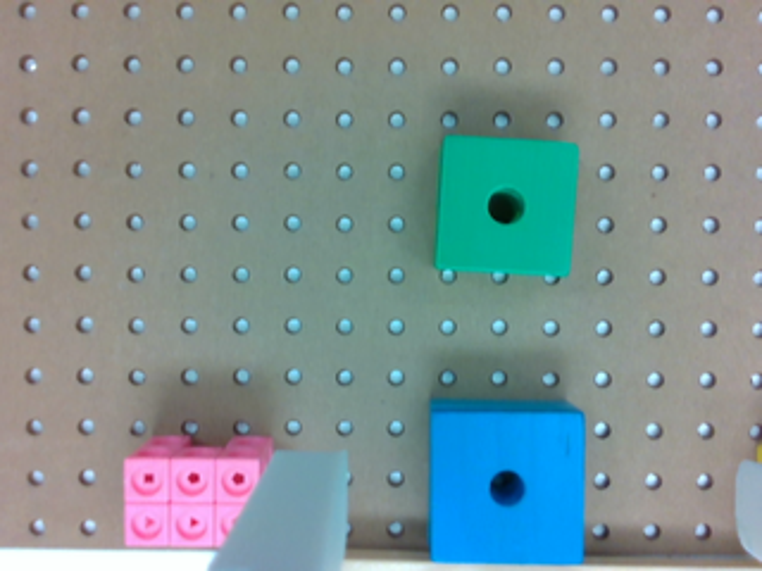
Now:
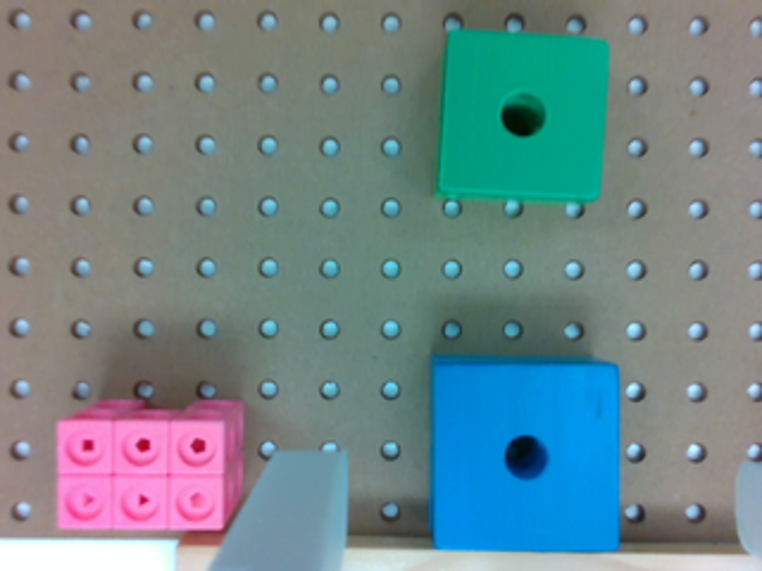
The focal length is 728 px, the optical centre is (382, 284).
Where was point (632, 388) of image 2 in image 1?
[599, 427]
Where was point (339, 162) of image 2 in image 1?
[352, 237]
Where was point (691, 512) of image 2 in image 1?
[648, 530]
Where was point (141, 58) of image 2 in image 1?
[186, 149]
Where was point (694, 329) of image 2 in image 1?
[652, 378]
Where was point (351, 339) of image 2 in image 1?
[362, 385]
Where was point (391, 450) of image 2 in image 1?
[396, 478]
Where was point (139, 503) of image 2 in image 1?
[190, 524]
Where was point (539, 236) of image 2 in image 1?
[521, 299]
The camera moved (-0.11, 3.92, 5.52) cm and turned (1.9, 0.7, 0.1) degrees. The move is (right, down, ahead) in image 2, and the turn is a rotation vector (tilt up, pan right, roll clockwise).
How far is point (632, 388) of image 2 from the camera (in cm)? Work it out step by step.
In image 1: (599, 427)
Lens distortion: small
Corrected for the turn = (599, 427) rotated by (-1.9, -0.7, -0.1) degrees = (591, 451)
Parallax in y = 451 - 388 = 63 px
Pixels from centre = 451 - 284 = 167 px
Depth = (focal length × move down - pixels from centre × move ahead) / parallax = (728 × 3.92 - 167 × 5.52) / 63 = (2853.76 - 921.84) / 63 = 1931.92 / 63 = 30.7 cm
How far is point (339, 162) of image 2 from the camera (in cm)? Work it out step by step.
In image 1: (352, 237)
Lens distortion: small
Corrected for the turn = (352, 237) rotated by (-1.9, -0.7, -0.1) degrees = (343, 261)
Parallax in y = 261 - 162 = 99 px
Pixels from centre = 261 - 284 = -23 px
Depth = (focal length × move down - pixels from centre × move ahead) / parallax = (728 × 3.92 - (-23) × 5.52) / 99 = (2853.76 - (-126.96)) / 99 = 2980.72 / 99 = 30.1 cm
